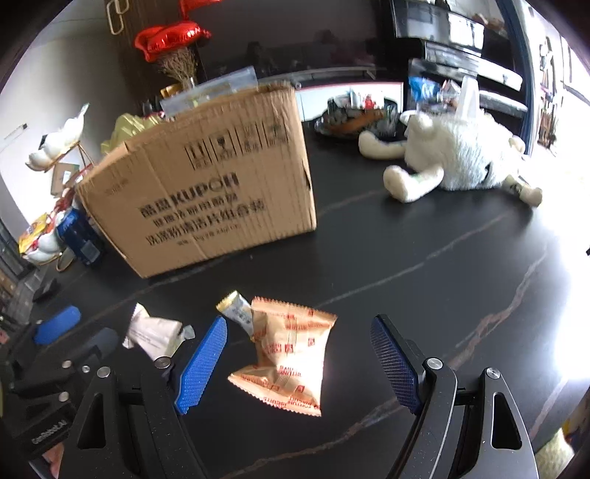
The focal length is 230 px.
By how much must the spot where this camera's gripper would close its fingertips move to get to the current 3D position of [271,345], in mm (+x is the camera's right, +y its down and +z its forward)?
(-19, 25, 15)

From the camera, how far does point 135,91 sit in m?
1.039

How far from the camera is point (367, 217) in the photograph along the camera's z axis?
259mm

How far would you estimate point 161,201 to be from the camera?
0.178 meters

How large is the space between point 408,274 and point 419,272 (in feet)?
0.043

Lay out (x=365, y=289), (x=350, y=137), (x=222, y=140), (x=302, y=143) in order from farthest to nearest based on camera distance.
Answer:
(x=350, y=137), (x=365, y=289), (x=302, y=143), (x=222, y=140)

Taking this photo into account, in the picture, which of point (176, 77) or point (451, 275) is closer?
point (451, 275)

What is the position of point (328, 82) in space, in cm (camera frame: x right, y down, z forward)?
(18.3, -103.5, 108.2)

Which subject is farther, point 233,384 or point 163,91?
point 163,91

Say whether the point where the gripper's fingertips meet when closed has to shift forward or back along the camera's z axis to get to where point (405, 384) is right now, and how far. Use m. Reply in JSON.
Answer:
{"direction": "back", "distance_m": 0.060}

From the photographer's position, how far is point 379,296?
0.195 meters

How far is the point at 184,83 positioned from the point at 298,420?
1696 mm

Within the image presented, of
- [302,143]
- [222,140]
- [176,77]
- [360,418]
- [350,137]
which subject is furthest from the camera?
[176,77]

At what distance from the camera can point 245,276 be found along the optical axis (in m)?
0.233

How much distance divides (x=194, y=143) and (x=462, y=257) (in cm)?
28.1

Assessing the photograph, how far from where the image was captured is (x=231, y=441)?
129 mm

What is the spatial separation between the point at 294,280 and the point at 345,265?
0.173ft

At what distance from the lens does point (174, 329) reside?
0.186 metres

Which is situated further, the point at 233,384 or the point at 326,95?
the point at 326,95

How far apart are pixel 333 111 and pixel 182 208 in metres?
0.351

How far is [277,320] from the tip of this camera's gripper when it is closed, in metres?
0.038

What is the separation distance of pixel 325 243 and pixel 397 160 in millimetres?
222

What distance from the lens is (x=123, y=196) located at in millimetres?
161

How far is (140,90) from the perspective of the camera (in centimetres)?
104.8

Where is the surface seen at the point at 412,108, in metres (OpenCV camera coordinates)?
(0.761, -0.968, 1.151)

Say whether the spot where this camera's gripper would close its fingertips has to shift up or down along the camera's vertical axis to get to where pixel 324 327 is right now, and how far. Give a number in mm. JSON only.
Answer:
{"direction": "down", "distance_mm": 20}

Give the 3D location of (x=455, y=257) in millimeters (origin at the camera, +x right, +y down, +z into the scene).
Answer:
(170, 4, 204)
